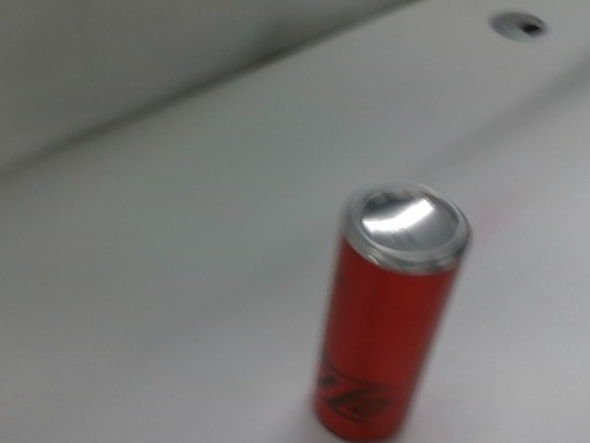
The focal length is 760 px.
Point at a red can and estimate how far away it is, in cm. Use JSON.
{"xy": [403, 244], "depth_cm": 29.2}
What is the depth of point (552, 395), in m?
0.410
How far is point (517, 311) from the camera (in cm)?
44.5
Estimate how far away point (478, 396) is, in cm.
40.9
